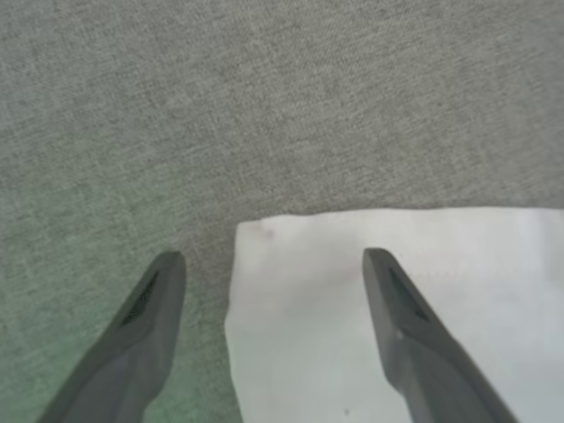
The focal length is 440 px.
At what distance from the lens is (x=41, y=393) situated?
0.128 meters

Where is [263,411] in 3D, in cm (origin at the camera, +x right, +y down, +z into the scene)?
(-0.6, 5.8, 13.2)

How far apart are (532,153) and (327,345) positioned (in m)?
0.092

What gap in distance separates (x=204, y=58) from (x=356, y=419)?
12.0cm

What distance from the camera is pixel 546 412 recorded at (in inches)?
5.52

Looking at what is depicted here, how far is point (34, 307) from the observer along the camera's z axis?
129 millimetres

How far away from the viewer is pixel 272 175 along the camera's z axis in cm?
13.6

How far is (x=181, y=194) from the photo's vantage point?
0.439 feet

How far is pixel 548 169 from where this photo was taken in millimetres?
145

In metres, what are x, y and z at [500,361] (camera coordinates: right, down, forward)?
(0.068, 0.047, 0.140)

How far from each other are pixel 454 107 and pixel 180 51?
0.090 m

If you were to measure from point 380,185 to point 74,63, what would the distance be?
0.335 ft

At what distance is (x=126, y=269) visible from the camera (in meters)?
0.131

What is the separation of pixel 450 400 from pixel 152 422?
0.304 ft

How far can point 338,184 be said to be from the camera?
138mm

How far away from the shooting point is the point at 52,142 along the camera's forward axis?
0.432 ft

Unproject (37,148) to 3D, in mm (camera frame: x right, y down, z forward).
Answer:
(-73, -19, 131)

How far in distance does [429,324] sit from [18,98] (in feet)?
0.427
